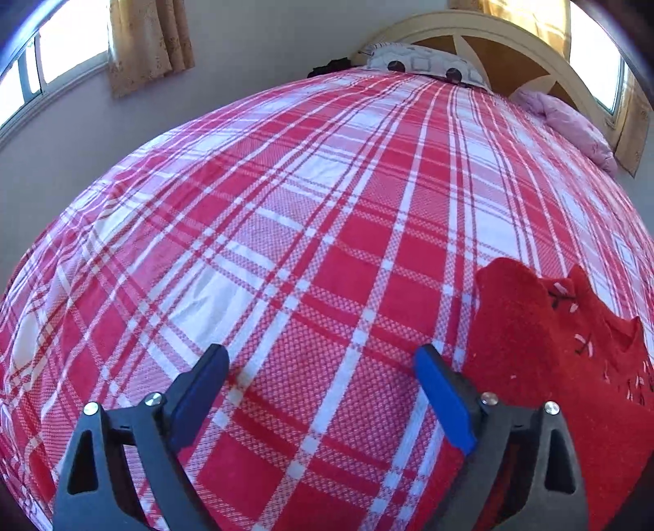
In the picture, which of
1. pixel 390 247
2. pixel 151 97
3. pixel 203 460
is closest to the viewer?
pixel 203 460

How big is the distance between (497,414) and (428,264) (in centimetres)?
11.2

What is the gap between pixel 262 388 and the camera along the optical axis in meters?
0.109

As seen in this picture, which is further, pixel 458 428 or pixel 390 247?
pixel 390 247

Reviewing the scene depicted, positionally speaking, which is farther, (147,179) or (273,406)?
(147,179)

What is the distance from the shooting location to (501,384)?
0.091 meters

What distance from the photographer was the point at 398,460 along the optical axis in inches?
3.43

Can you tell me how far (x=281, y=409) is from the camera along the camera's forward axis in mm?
103

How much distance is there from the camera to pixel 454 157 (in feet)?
0.790

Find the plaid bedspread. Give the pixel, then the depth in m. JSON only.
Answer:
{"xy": [311, 229], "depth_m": 0.173}

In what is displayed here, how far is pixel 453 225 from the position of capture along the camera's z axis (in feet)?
0.577

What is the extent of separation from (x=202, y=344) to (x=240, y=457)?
6.3 cm

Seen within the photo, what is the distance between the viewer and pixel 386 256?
15.8 cm

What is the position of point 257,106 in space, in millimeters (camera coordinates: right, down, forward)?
(-113, -313, 366)

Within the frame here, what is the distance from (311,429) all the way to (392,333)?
0.064m

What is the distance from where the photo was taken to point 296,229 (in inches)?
6.82

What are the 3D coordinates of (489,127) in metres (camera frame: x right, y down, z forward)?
(0.355, -0.317, 0.361)

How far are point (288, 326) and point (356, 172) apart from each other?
162 millimetres
